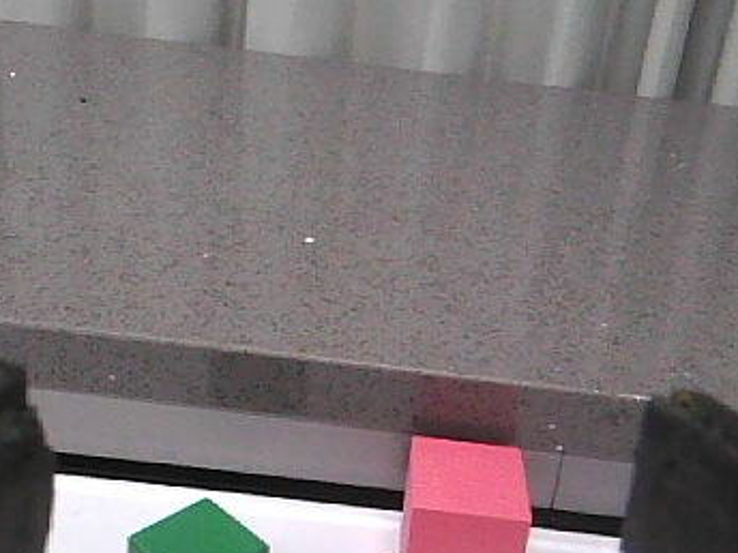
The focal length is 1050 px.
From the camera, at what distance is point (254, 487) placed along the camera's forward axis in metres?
0.625

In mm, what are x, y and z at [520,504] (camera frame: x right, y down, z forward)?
(76, 114, 537)

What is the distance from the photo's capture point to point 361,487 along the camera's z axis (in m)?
0.623

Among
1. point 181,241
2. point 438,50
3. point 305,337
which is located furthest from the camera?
point 438,50

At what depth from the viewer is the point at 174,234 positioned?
0.697 meters

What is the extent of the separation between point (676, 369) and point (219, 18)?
741mm

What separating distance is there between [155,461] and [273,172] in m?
0.277

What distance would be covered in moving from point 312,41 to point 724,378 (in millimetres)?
679

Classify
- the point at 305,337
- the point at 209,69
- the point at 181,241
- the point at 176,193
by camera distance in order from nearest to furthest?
1. the point at 305,337
2. the point at 181,241
3. the point at 176,193
4. the point at 209,69

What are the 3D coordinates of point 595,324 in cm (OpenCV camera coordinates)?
(13.8, 2.9, 64.4)

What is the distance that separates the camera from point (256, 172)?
0.815m

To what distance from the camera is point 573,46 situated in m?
1.133

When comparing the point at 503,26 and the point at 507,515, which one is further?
the point at 503,26

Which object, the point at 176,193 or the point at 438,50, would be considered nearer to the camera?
the point at 176,193

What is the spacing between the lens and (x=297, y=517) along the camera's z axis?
60.3cm

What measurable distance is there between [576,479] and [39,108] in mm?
555

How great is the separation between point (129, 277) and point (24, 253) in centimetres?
7.0

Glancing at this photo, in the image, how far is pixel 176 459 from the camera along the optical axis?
24.44 inches

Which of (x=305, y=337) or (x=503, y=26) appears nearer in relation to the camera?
(x=305, y=337)

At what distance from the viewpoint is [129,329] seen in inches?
22.90

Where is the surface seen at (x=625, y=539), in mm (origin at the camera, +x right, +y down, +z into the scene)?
(27, 28, 114)

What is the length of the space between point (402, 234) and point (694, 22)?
1.938 feet

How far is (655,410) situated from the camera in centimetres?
10.6
